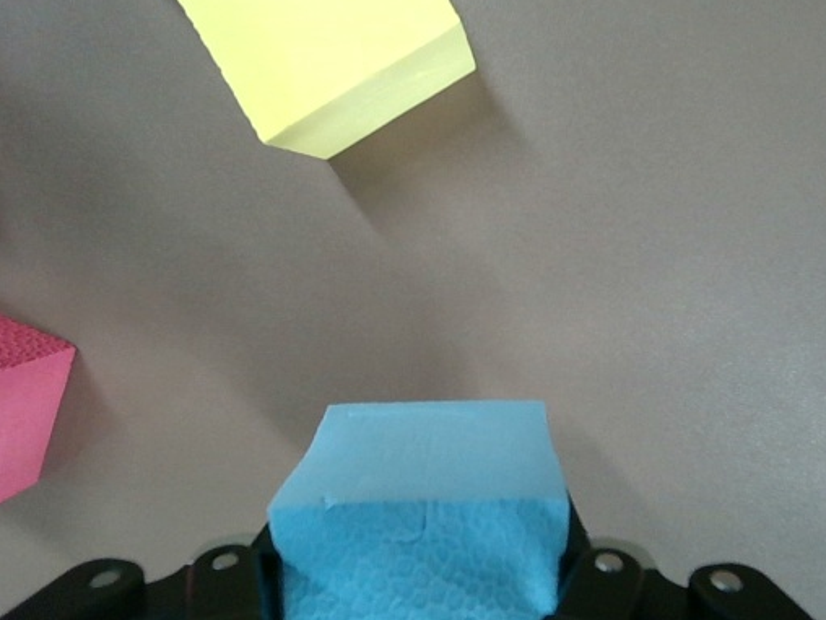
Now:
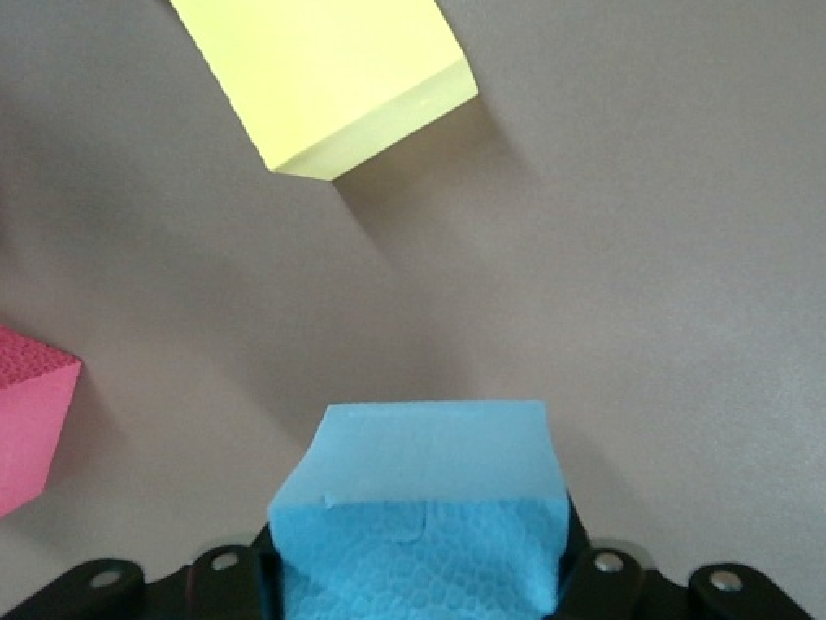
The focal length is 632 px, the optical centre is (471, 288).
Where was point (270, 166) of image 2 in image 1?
[264, 139]
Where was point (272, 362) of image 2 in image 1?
[269, 345]
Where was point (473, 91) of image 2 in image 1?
[471, 66]
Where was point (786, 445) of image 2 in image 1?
[792, 424]
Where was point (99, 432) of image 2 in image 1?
[94, 419]
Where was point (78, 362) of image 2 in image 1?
[72, 347]
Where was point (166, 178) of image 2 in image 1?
[160, 159]
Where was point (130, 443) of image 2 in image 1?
[126, 430]
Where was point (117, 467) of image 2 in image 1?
[113, 455]
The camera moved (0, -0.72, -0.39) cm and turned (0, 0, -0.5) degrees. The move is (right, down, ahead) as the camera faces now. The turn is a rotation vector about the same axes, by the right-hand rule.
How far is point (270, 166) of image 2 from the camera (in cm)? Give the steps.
Match in image 1: (264, 139)
Lens distortion: small
Corrected for the turn = (264, 139) rotated by (0, 0, 0.5) degrees = (265, 137)
Parallax in y = 137 - 166 = -29 px
Pixels from centre = 137 - 288 = -151 px
Depth = (focal length × move down - pixels from centre × move ahead) / parallax = (632 × (-0.72) - (-151) × (-0.39)) / (-29) = (-455.04 - 58.89) / (-29) = -513.93 / (-29) = 17.7 cm
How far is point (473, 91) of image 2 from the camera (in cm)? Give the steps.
Match in image 1: (471, 66)
Lens distortion: small
Corrected for the turn = (471, 66) rotated by (0, 0, 0.5) degrees = (473, 66)
Parallax in y = 66 - 91 = -25 px
Pixels from centre = 66 - 288 = -222 px
Depth = (focal length × move down - pixels from centre × move ahead) / parallax = (632 × (-0.72) - (-222) × (-0.39)) / (-25) = (-455.04 - 86.58) / (-25) = -541.62 / (-25) = 21.7 cm
